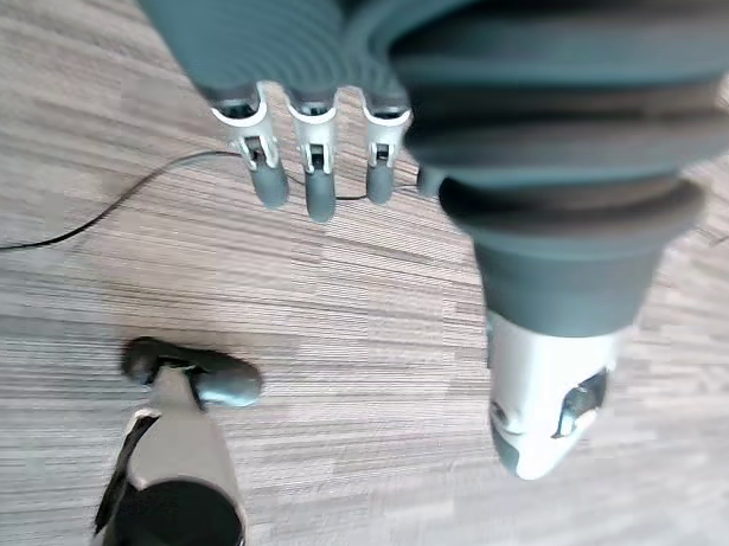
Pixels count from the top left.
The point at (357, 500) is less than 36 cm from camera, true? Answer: No.
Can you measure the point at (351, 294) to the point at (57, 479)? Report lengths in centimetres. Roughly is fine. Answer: ~49 cm
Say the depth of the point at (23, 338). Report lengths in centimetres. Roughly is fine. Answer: Depth: 46 cm.
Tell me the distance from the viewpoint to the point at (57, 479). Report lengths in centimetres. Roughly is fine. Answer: Its depth is about 49 cm.
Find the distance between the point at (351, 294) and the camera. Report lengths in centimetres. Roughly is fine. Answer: 65 cm, roughly.
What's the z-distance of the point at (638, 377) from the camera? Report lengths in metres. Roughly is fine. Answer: 1.09 m from the camera.
